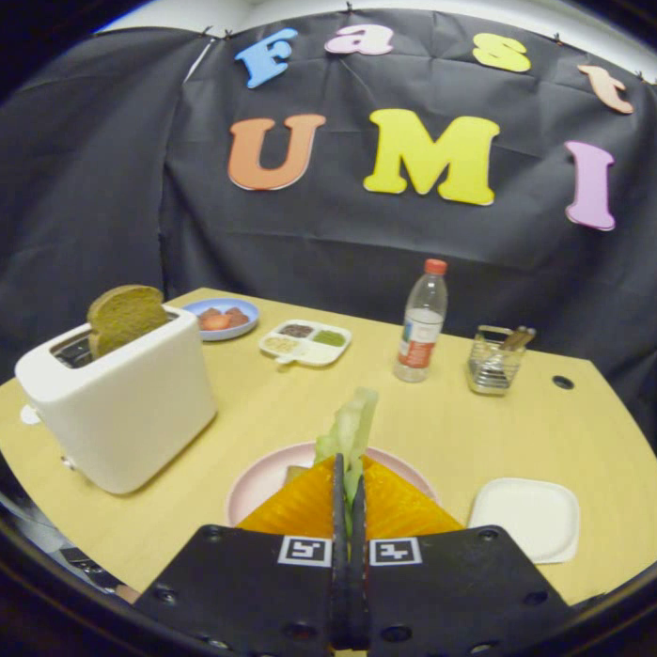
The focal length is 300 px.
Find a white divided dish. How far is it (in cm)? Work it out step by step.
Pixel: (306, 342)
Edge pixels: (260, 340), (348, 345)
Apparent size = √((348 - 260)² + (345 - 340)²) = 88 px
True size ≈ 16.7 cm
Depth = focal length · true size / apparent size = 300 · 16.7 / 88 = 56.9 cm
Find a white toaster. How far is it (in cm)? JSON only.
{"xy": [120, 403], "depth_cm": 19.6}
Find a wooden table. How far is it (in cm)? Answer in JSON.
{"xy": [278, 413], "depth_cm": 39.4}
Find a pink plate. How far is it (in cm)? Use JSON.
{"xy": [259, 478], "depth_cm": 26.1}
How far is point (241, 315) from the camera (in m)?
0.631
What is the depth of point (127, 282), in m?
0.777
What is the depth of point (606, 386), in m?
0.533
